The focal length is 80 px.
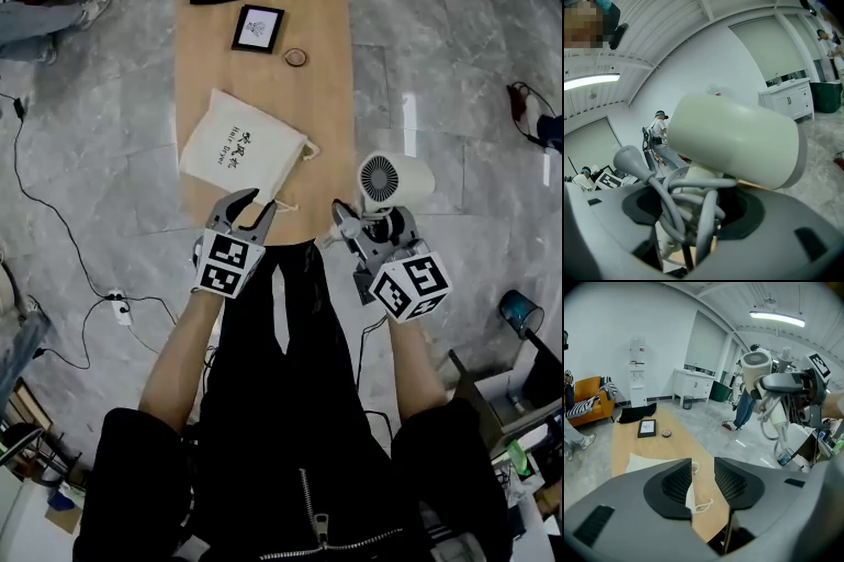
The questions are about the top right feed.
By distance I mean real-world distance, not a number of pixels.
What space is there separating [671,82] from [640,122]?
77.77 inches

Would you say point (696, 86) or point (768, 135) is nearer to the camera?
point (768, 135)

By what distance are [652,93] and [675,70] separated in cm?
99.2

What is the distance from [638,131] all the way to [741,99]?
3440 mm

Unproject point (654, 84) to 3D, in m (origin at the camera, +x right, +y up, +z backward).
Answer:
(-1.360, 1.610, -1.810)

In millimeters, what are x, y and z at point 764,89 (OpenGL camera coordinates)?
(1262, 1006, -1366)

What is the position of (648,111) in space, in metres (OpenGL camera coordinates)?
(-1.766, 0.947, -2.246)

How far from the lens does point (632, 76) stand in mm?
1393

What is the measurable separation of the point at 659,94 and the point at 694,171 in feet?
8.465

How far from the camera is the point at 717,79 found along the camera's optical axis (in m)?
1.525

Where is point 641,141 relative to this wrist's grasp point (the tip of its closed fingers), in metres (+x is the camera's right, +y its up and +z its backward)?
(-2.323, -0.002, -2.480)

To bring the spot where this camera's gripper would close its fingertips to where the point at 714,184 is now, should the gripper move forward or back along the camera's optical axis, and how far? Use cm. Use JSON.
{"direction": "back", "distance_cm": 4.3}

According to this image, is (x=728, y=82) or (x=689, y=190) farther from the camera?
(x=728, y=82)

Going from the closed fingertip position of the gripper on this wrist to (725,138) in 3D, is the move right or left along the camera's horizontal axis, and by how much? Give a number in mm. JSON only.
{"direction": "right", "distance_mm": 37}

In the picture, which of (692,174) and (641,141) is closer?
(692,174)

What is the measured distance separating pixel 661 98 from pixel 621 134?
1.847 metres

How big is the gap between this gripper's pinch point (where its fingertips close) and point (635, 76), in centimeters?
295.0

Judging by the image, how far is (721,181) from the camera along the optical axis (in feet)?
0.209

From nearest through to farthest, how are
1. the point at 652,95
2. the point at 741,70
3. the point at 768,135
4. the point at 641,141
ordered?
the point at 768,135, the point at 741,70, the point at 652,95, the point at 641,141

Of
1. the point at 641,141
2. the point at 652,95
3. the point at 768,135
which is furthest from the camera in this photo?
the point at 641,141

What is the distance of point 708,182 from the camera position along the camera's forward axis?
0.062 meters

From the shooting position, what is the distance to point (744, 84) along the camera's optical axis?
1439 millimetres

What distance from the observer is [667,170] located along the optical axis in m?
2.102

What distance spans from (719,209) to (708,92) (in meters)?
1.733

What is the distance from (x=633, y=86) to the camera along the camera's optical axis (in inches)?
69.69

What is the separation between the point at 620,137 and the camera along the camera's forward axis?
1.922 meters

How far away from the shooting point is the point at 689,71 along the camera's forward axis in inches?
61.05
